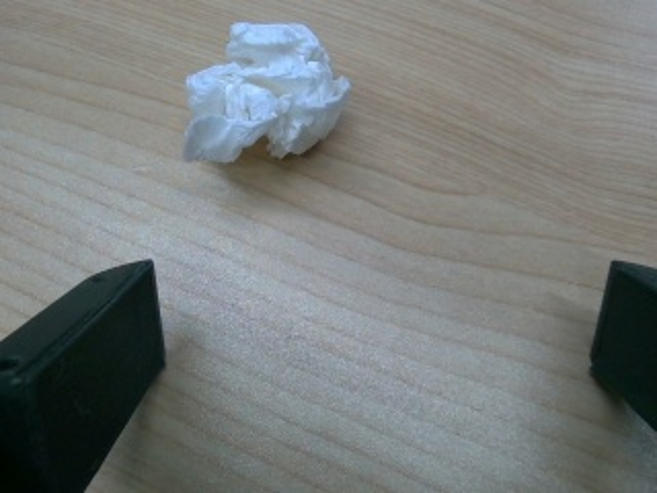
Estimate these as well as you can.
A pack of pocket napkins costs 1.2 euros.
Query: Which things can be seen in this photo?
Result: A crumpled white tissue, a wood-grain surface and two dark gripper fingers are in view.
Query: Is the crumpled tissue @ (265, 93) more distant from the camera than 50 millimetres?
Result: yes
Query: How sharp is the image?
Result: The image is somewhat soft and grainy, though the main shapes are clear.
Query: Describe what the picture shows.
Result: A wad of white, paper-like material lies on a light wood-grain surface, with a dark gripper jaw at each side of the frame.
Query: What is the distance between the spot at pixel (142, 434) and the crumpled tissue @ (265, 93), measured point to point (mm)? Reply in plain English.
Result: distance from the spot at pixel (142, 434) to the crumpled tissue @ (265, 93) is roughly 77 millimetres
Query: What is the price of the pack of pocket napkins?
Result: The pack costs 1.2 euros.
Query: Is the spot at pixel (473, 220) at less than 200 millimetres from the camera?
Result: yes
